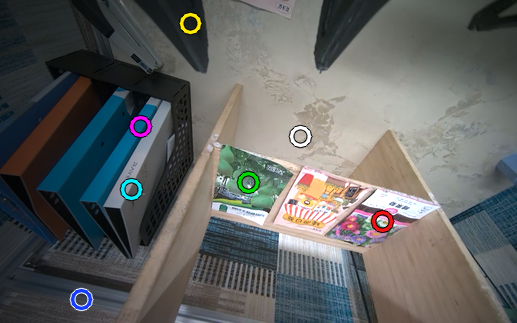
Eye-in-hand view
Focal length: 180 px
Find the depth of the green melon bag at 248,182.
316 mm
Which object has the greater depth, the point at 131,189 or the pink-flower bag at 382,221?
the pink-flower bag at 382,221
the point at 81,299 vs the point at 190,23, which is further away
the point at 81,299
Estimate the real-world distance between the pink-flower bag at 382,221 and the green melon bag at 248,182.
263 mm
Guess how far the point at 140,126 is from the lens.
338 mm
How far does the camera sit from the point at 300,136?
505 mm
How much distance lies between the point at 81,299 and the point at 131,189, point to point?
294 mm
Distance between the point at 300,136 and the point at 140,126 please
372 mm
